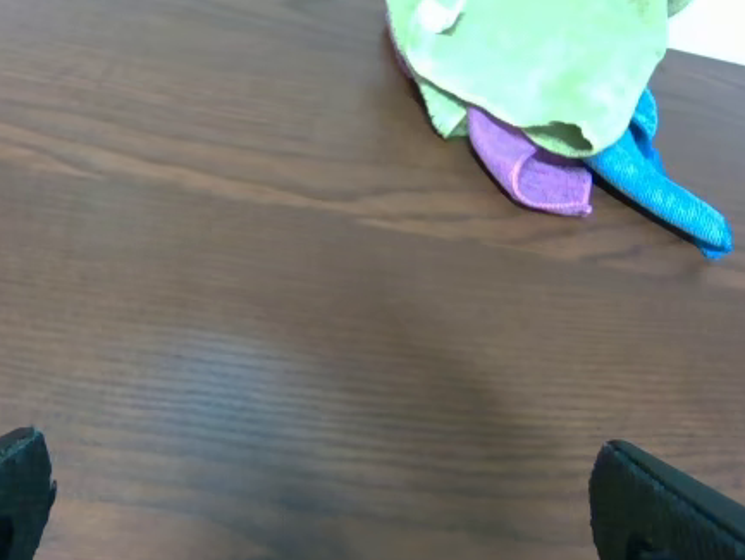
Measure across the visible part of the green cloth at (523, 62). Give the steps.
Actual size ≈ 17.1 cm
Edge pixels: (406, 62), (658, 62)
Apparent size = 658 - 406 = 252 px
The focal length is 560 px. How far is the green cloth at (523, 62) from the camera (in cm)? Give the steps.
Depth = focal length · actual size / apparent size = 560 · 17.1 / 252 = 38.0 cm
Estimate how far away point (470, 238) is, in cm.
32.8
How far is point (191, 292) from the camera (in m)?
0.266
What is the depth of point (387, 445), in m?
0.235
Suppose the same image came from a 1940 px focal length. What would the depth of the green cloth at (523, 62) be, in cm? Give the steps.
Depth = focal length · actual size / apparent size = 1940 · 17.1 / 252 = 131.6 cm
